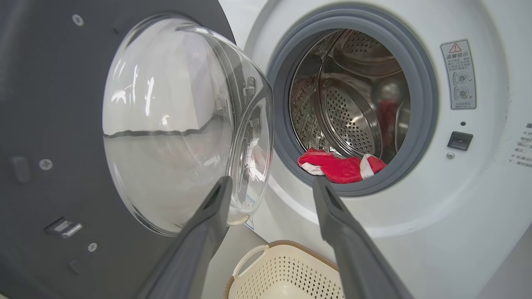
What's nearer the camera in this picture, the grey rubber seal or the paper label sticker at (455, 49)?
The nearer to the camera, of the grey rubber seal and the paper label sticker at (455, 49), is the paper label sticker.
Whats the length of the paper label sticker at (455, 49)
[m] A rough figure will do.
Along its longest axis, the paper label sticker at (455, 49) measures 0.08 m.
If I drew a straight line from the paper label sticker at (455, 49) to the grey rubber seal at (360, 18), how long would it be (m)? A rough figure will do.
The estimated distance from the grey rubber seal at (360, 18) to the paper label sticker at (455, 49) is 0.12 m.
